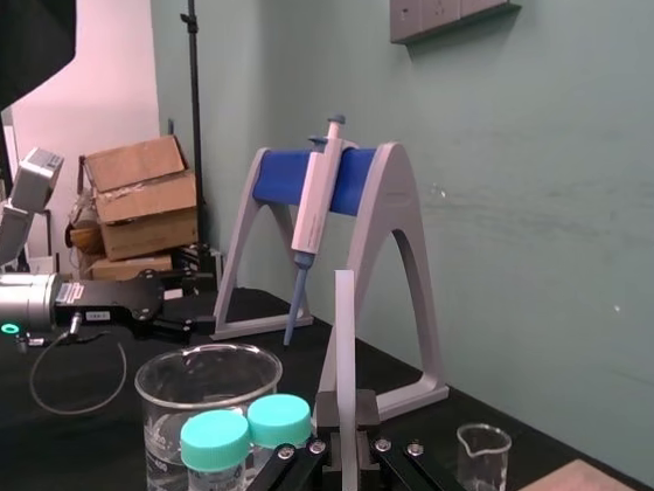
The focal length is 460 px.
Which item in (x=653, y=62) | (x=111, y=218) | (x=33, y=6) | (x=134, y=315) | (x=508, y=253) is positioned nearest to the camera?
(x=134, y=315)

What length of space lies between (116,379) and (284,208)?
0.309 meters

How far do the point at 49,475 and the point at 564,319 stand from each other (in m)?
0.670

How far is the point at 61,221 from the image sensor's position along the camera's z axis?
238.5 cm

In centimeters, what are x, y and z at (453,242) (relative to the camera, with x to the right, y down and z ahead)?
(23.4, -0.5, 85.4)

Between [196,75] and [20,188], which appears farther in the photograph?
[196,75]

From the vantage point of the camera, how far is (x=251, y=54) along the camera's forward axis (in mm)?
1458

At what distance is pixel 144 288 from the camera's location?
0.463 m

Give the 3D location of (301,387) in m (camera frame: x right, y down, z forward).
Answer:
(-0.029, 0.162, 0.527)

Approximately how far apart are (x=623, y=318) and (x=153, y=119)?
8.157 ft

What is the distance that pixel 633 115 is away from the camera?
58.7 cm

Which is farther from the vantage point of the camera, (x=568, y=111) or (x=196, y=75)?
(x=196, y=75)

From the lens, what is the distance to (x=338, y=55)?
108.1cm

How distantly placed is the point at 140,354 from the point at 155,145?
1.383 meters

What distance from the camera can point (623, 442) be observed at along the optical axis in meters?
0.642

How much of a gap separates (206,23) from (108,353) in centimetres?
153.3

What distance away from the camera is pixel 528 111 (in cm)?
70.4

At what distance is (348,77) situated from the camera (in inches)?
41.71

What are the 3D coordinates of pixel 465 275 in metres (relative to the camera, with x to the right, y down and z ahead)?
(0.251, 0.054, 0.839)

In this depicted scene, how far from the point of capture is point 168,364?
32.8cm

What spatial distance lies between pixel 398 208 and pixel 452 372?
0.564 meters

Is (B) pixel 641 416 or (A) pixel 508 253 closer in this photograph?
(B) pixel 641 416

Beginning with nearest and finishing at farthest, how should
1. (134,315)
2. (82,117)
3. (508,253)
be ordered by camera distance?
(134,315) < (508,253) < (82,117)
